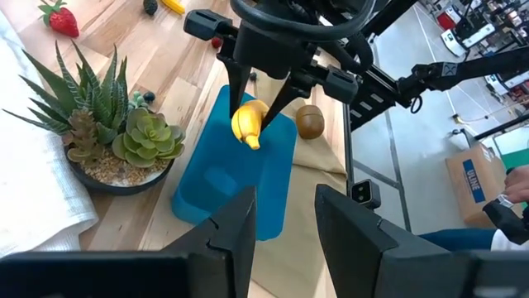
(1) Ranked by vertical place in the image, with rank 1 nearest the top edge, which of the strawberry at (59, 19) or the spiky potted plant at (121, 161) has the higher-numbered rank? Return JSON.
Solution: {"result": "the spiky potted plant"}
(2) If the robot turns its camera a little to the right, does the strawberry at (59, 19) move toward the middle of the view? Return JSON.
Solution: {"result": "no"}
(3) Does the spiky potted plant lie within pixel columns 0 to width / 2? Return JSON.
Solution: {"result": "yes"}
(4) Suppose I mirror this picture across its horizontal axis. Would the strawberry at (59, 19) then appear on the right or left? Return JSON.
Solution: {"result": "left"}
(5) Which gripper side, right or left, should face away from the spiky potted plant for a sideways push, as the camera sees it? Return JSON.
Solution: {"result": "right"}
